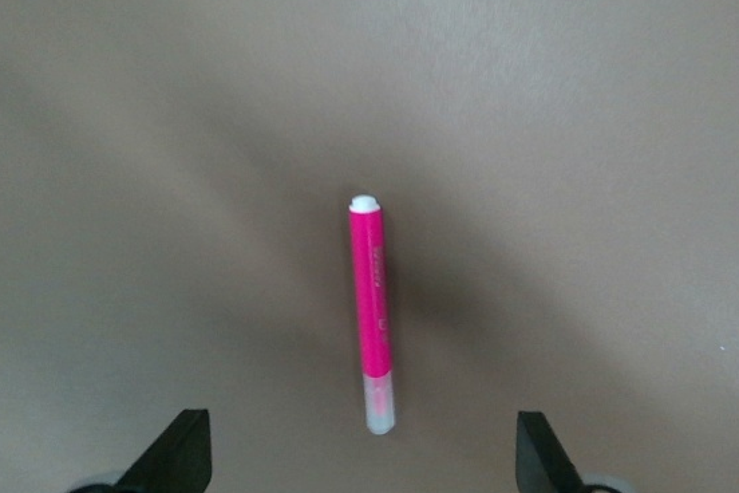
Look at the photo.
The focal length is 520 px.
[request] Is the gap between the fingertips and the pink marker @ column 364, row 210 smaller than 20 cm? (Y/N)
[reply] Y.
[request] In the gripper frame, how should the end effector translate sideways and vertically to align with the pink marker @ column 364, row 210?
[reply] 0.6 cm left, 6.2 cm up.
